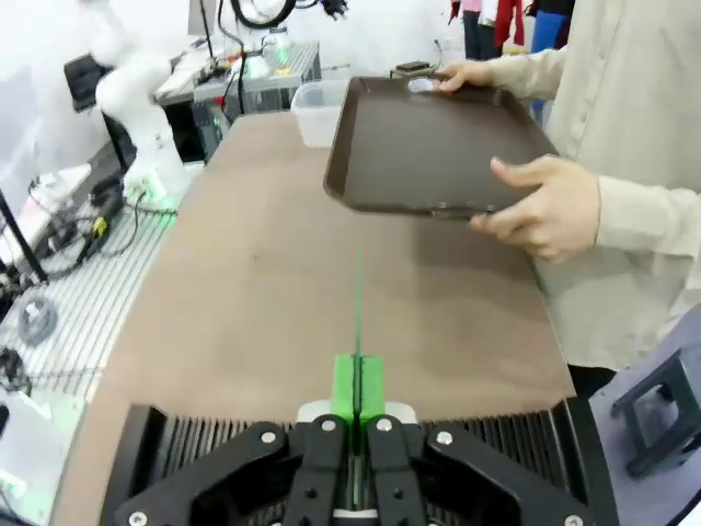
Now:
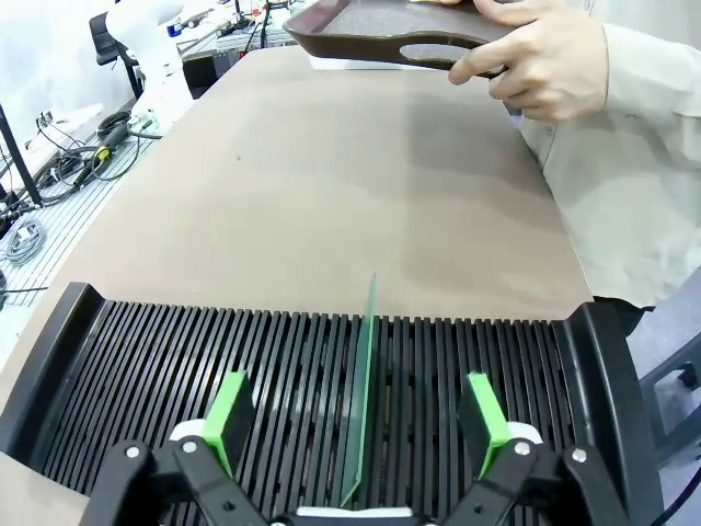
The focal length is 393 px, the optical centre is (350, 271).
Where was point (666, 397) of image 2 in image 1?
[646, 411]
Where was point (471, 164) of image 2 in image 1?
[465, 259]
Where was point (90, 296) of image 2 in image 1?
[154, 417]
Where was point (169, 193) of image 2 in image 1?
[194, 296]
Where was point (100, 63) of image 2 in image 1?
[76, 109]
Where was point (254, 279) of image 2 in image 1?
[297, 390]
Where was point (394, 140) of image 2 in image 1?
[395, 235]
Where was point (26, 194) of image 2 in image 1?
[27, 266]
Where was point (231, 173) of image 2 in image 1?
[251, 276]
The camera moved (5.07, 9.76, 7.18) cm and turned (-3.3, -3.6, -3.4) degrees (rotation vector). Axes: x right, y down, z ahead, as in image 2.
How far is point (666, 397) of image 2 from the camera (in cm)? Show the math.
Same point in image 1: (646, 411)
Lens distortion: too large to triangulate
Depth ~ 101.1 cm
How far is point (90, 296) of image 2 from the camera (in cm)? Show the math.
Same point in image 1: (154, 417)
Lens distortion: too large to triangulate
Depth ~ 31.1 cm
